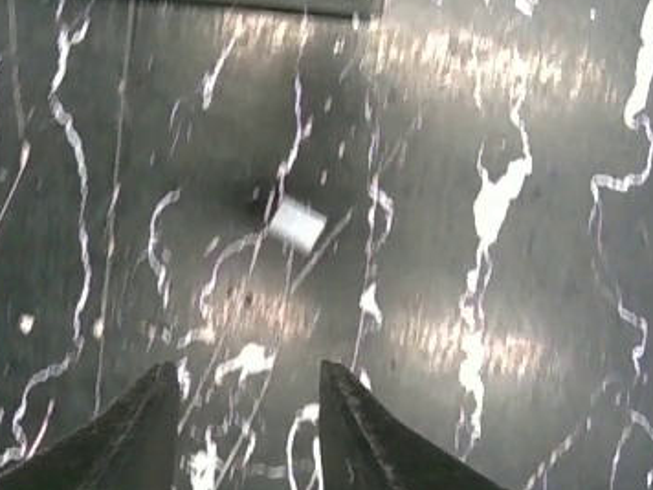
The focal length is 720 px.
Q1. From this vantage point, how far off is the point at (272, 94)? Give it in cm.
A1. 23.4

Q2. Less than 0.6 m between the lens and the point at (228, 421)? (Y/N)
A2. Y

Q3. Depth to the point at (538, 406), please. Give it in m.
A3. 0.260

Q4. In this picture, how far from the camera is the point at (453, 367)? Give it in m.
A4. 0.256

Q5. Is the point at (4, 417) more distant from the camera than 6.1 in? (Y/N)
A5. Y

